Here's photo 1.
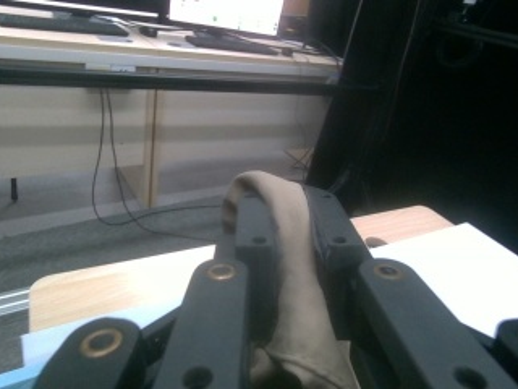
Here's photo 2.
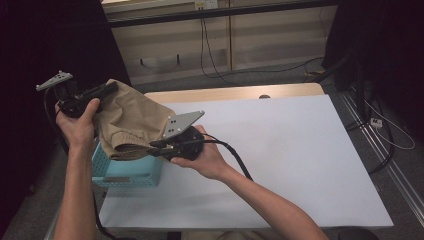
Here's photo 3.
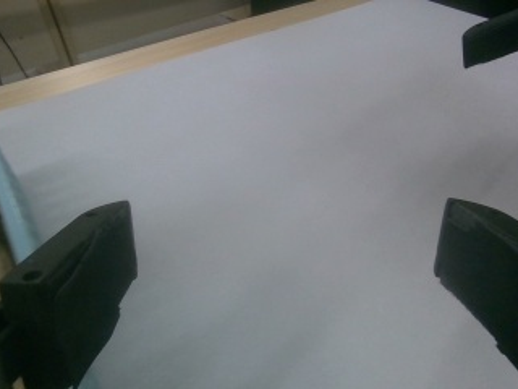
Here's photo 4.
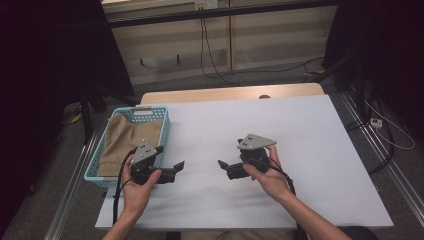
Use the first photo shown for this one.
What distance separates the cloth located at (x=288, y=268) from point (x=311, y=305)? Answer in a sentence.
In the real scene, the cloth located at (x=288, y=268) and point (x=311, y=305) are separated by 1.0 cm, point to point.
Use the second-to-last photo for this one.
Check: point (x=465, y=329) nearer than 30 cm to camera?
yep
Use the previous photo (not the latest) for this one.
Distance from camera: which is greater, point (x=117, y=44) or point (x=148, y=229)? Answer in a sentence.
Of point (x=117, y=44) and point (x=148, y=229), the one sitting further away is point (x=117, y=44).
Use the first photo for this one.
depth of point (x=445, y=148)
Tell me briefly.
The camera is separated from point (x=445, y=148) by 143.1 cm.
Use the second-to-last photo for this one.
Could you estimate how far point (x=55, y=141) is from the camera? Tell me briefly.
The camera's distance to point (x=55, y=141) comes out to 28.9 cm.
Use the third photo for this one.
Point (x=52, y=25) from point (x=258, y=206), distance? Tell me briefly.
The distance separating point (x=52, y=25) and point (x=258, y=206) is roughly 134.8 cm.
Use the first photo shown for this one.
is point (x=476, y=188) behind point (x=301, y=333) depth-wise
yep
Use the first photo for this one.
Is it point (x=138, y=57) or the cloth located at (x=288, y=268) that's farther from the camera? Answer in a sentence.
Of point (x=138, y=57) and the cloth located at (x=288, y=268), the more remote from the camera is point (x=138, y=57).
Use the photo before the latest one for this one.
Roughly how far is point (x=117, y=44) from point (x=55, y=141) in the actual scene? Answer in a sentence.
Point (x=55, y=141) lies at a distance from point (x=117, y=44) of about 132.4 cm.
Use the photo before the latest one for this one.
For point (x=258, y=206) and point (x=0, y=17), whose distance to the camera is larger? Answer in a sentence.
Of point (x=258, y=206) and point (x=0, y=17), the one with the larger depth is point (x=0, y=17).
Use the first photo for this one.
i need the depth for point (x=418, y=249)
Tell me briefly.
The camera sees point (x=418, y=249) at a depth of 62.3 cm.
